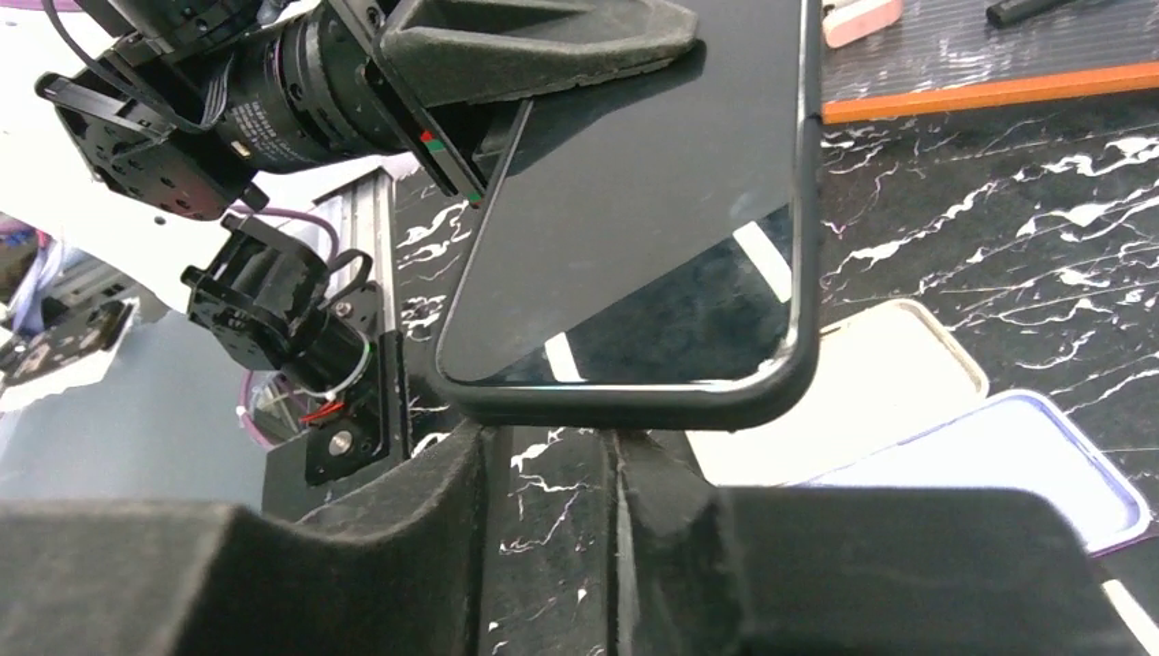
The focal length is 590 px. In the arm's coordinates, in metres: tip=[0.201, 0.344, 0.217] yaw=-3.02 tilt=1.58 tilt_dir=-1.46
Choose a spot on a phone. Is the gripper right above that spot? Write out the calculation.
Phone: pixel (633, 313)
Spot straight below the gripper: (549, 404)
Error right in the picture ~ 0.035 m
Error up in the picture ~ -0.014 m, after correcting for the viewing angle (in raw pixels, the point is above the landing spot)
Picture right, in the arm's axes = (cos(yaw), sin(yaw)) = (cos(-3.02), sin(-3.02)) = (-0.993, -0.121)
Picture up, in the arm's axes = (-sin(yaw), cos(yaw)) = (0.121, -0.993)
Move = error right * picture right + error up * picture up = 0.035 * (-0.993, -0.121) + (-0.014) * (0.121, -0.993) = (-0.036, 0.010) m
New position = tip + move = (0.201, 0.344) + (-0.036, 0.010) = (0.165, 0.354) m
Length of the move = sqrt((-0.036)**2 + 0.010**2) = 0.037 m
Lined up (within 0.02 m)? 0.037 >= 0.02, so no
